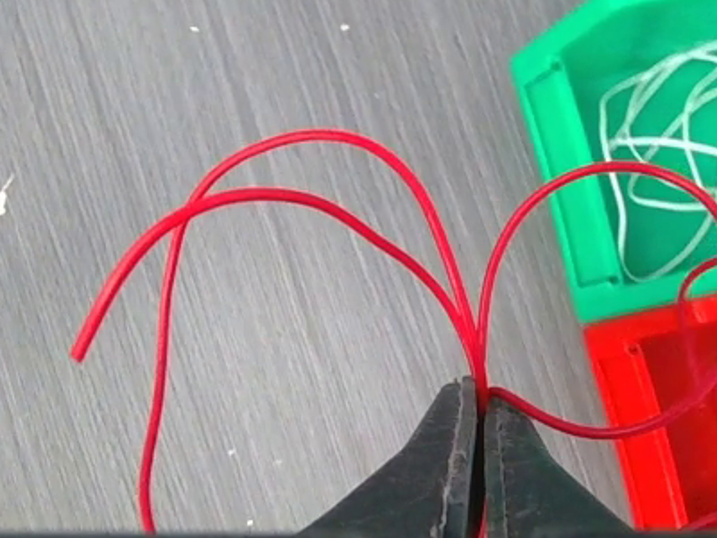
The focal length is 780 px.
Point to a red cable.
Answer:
(479, 316)

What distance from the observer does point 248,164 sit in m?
0.392

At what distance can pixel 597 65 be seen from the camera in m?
0.338

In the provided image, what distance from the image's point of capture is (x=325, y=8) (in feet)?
1.279

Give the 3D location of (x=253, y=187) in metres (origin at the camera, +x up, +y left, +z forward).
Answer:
(0.039, 0.048, 0.390)

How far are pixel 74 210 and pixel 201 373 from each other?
0.101 m

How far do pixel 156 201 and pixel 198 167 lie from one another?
0.026 m

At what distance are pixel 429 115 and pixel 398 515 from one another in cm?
31.0

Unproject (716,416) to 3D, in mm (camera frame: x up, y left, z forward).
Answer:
(-69, -166, 335)

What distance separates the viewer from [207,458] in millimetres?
386

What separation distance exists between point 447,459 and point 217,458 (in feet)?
0.990

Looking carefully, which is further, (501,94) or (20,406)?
(20,406)

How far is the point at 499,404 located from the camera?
12.7 cm

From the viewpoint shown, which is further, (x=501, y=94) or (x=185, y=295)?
(x=185, y=295)

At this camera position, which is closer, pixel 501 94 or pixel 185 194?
pixel 501 94

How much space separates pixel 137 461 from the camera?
39.3 cm

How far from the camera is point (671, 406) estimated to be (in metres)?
0.340

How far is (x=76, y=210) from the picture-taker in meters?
0.408
